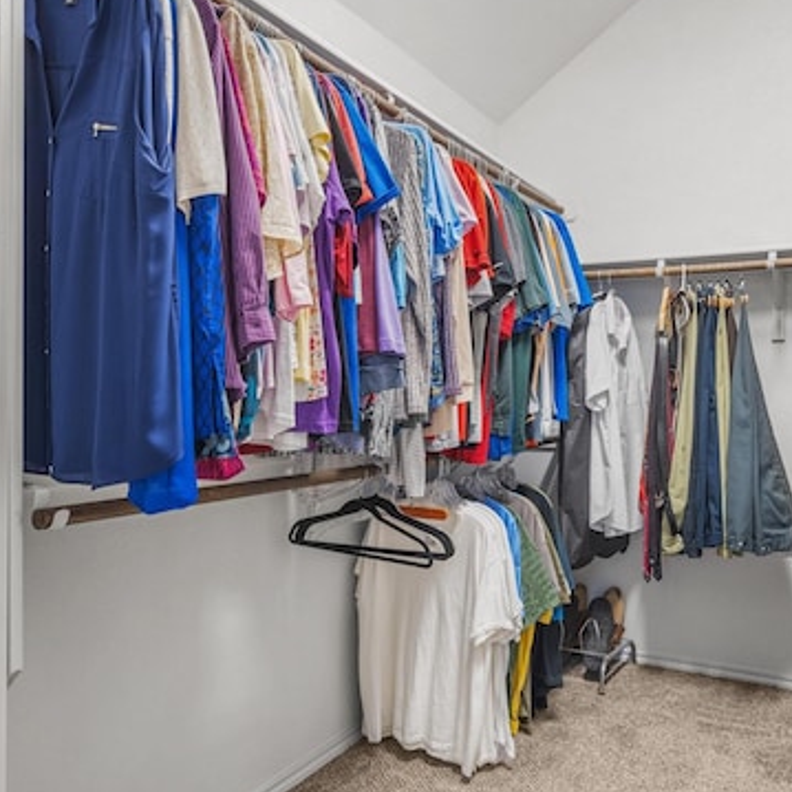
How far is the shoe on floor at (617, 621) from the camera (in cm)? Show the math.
Edges: (613, 586), (619, 644)
Physical size ≈ 25.1 cm
Size in pixels = √((619 − 613)² + (644 − 586)²) = 58 px
Focal length ≈ 790 px
Distance = focal length × physical size / size in pixels = 790 × 25.1 / 58 = 341.9 cm
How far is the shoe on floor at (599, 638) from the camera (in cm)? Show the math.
Edges: (607, 599), (585, 679)
Physical size ≈ 34.4 cm
Size in pixels = √((607 − 585)² + (679 − 599)²) = 83 px
Distance = focal length × physical size / size in pixels = 790 × 34.4 / 83 = 327.4 cm
